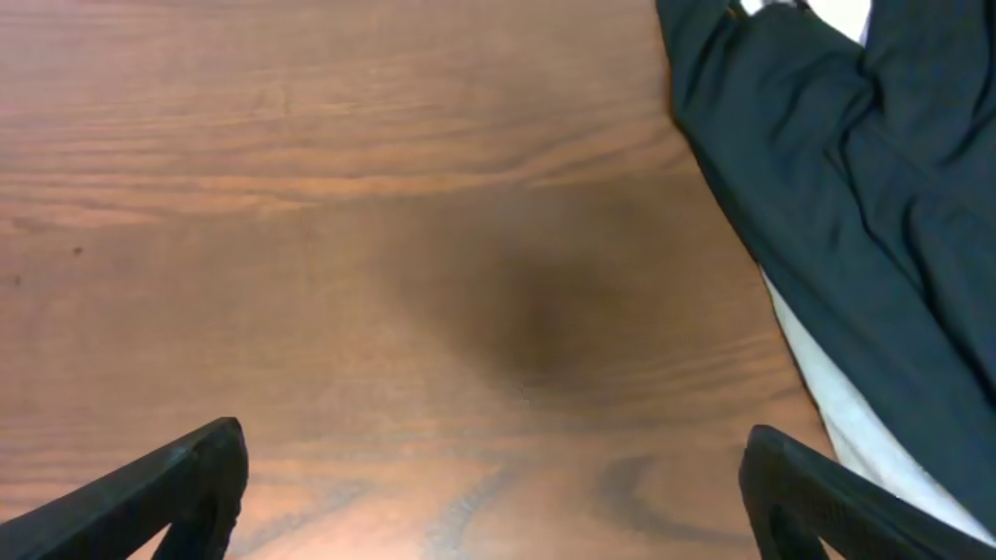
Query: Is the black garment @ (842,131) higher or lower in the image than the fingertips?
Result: higher
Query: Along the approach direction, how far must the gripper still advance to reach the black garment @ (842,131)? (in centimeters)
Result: 26.0
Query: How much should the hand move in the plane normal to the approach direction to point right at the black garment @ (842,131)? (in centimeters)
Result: right by 22.2, up by 2.4
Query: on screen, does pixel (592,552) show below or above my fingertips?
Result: below
